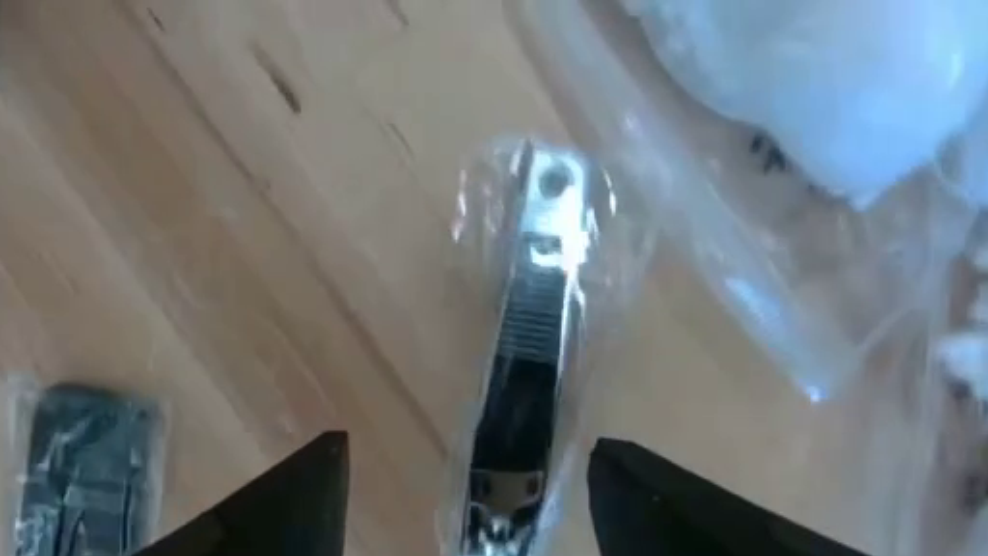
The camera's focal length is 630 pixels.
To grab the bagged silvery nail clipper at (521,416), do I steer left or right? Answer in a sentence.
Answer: To grasp the bagged silvery nail clipper at (521,416), the jaws have to slide right.
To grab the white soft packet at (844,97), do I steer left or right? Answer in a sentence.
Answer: To grasp the white soft packet at (844,97), the jaws have to slide right.
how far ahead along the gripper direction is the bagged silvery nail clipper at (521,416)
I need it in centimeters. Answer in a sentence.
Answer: In the pointing direction, the distance still to close between the jaws and the bagged silvery nail clipper at (521,416) is 1cm.
